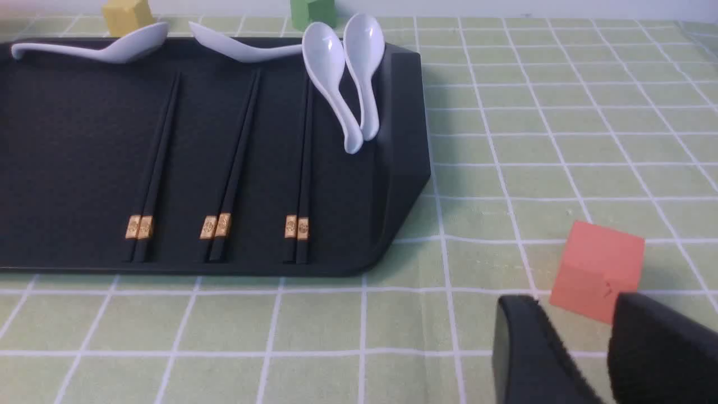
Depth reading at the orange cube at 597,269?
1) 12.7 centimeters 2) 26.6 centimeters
2) 26.6 centimeters
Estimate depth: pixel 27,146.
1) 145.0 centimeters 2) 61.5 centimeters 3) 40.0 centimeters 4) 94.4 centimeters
3) 40.0 centimeters
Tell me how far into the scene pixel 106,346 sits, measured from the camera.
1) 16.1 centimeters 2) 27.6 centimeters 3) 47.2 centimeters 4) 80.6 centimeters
2) 27.6 centimeters
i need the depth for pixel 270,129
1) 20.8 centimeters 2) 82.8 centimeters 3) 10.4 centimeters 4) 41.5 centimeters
4) 41.5 centimeters
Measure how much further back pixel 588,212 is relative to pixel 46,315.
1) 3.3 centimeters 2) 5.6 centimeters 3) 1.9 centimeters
2) 5.6 centimeters
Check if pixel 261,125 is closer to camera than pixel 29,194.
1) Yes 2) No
2) No
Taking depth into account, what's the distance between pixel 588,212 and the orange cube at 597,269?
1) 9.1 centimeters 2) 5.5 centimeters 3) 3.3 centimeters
1) 9.1 centimeters
